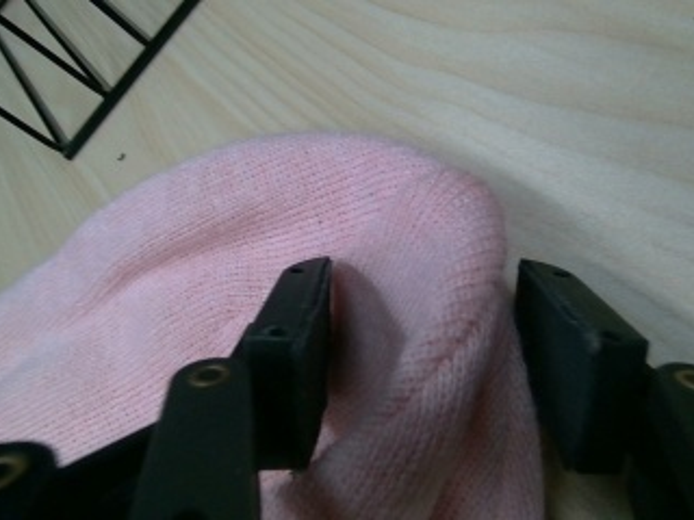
is the surface at 96,146 further away than 40 centimetres from cam
Nope
What's the additional depth of the surface at 486,27 compared with the surface at 465,371? Round it. Don't use digits.
Seven centimetres
If I'm looking through this camera, how far away is the surface at 586,63? Round it. Don't use digits.
Twelve centimetres
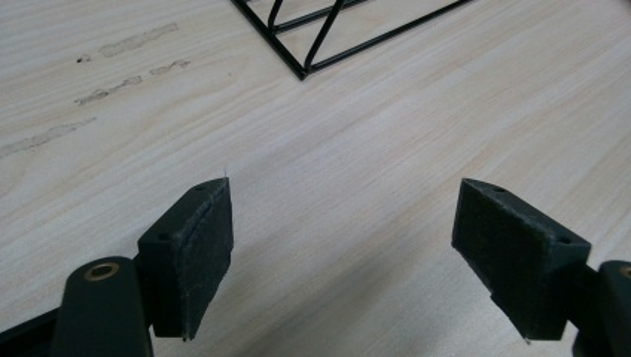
is the surface at 256,18 further away than 7 centimetres from cam
Yep
If I'm looking through this camera, how far away is the surface at 139,88? Round it. Don't use digits.
Fifteen centimetres
